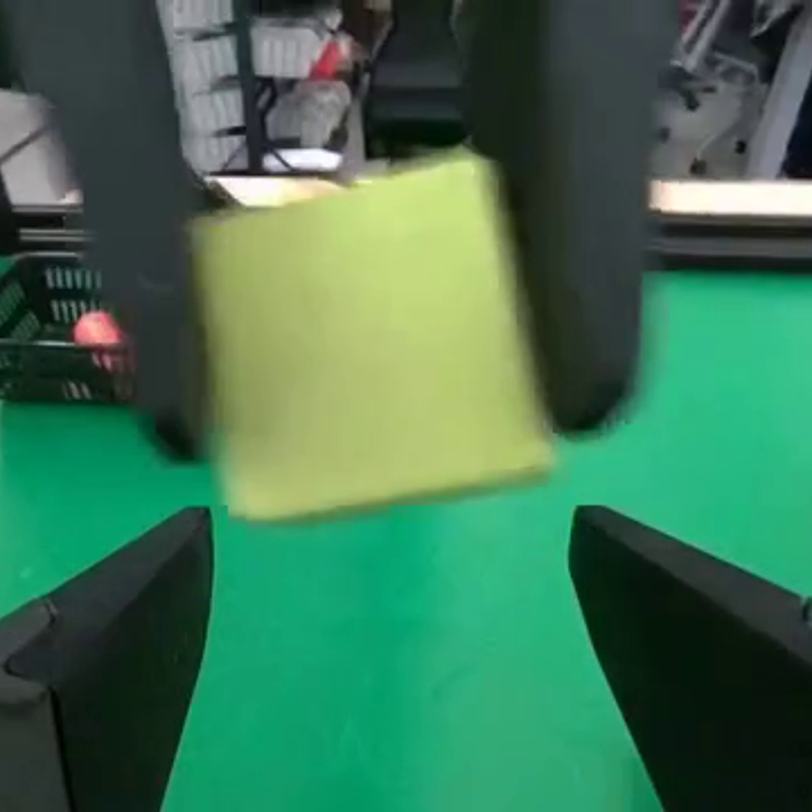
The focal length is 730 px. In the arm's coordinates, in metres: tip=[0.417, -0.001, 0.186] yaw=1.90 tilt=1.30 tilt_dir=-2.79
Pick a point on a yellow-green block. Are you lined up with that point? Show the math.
Yellow-green block: pixel (373, 339)
Where the gripper would land if lowered vertically: below the picture
Offset right in the picture ≈ -0.004 m
Offset up in the picture ≈ -0.021 m (as if seen from straight overhead; perspective puts the point's pixel above the landing spot)
Picture right, in the arm's axes = (cos(yaw), sin(yaw)) = (cos(1.90), sin(1.90)) = (-0.323, 0.946)
Picture up, in the arm's axes = (-sin(yaw), cos(yaw)) = (-0.946, -0.323)
Move = offset right × picture right + offset up × picture up = -0.004 × (-0.323, 0.946) + (-0.021) × (-0.946, -0.323) = (0.021, 0.003) m
Target = tip + move = (0.417, -0.001) + (0.021, 0.003) = (0.438, 0.002) m
Length of the move = √(0.021² + 0.003²) = 0.021 m
Lined up (within 0.02 m)? 0.021 ≥ 0.02, so no
